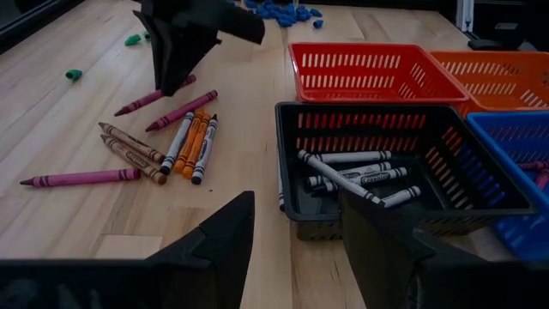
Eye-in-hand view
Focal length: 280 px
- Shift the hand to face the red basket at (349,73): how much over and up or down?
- 7.6cm right / 3.6cm up
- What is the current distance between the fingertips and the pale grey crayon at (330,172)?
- 12.6cm
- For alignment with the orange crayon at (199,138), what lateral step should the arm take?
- 8.5cm left
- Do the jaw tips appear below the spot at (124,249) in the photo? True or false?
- False
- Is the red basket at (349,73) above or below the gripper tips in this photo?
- Above
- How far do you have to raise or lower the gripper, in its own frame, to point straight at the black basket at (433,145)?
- 2.1cm down
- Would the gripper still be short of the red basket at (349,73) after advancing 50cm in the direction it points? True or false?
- False
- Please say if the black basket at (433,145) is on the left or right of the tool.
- Right
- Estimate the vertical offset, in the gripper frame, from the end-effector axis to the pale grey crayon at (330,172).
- 3.6cm down
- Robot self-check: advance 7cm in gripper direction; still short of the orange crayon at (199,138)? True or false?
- True
